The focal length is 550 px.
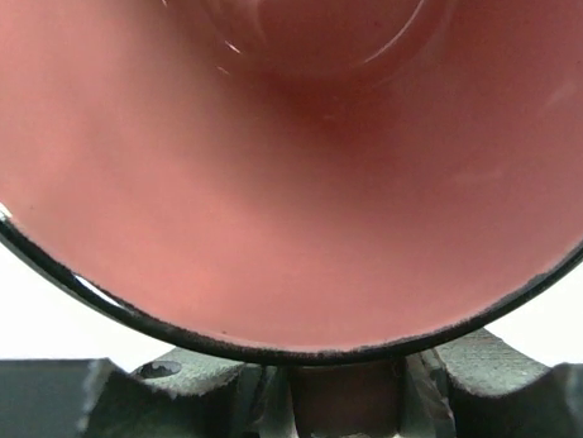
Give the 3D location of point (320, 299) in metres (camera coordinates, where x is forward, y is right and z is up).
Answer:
(0.082, 0.005, -0.012)

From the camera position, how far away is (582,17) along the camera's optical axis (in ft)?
0.264

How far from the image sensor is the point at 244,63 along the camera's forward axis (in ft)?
0.447

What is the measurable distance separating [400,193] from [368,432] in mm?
45

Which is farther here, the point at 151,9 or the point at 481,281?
the point at 151,9

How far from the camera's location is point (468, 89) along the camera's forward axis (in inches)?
4.14

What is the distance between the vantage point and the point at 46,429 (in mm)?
34

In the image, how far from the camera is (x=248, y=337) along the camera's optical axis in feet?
0.246

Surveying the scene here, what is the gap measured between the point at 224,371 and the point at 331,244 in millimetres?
28

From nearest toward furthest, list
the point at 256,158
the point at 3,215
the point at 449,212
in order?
the point at 3,215 < the point at 449,212 < the point at 256,158

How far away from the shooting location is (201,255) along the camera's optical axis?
0.284 ft

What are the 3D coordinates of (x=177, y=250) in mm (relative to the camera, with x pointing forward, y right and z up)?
(85, -17, -5)

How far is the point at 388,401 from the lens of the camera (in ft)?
0.326

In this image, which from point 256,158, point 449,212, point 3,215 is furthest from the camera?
point 256,158

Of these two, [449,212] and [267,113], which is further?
[267,113]

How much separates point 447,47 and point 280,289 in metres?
0.070

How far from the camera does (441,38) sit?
121mm

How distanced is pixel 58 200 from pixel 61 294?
25.5 centimetres

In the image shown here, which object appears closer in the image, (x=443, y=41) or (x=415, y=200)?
(x=415, y=200)

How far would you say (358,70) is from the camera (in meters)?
0.134

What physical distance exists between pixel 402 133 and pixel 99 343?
0.833ft

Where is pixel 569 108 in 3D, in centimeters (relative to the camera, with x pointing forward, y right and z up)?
(8.1, 4.3, 1.7)

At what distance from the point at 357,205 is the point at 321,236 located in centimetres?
1.0
